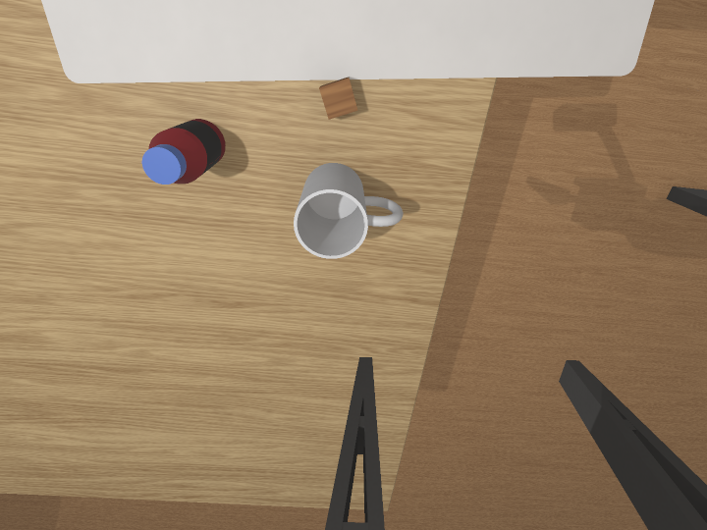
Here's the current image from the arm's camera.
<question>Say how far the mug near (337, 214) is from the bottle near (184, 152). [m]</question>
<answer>0.171 m.</answer>
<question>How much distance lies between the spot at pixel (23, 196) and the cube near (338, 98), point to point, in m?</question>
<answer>0.362 m.</answer>
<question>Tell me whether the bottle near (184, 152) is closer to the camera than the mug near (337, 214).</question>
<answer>Yes.</answer>
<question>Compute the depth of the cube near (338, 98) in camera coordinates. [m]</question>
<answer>0.359 m.</answer>
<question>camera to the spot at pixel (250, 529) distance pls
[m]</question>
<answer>2.110 m.</answer>
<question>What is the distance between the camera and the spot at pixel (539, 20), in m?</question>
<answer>0.358 m.</answer>
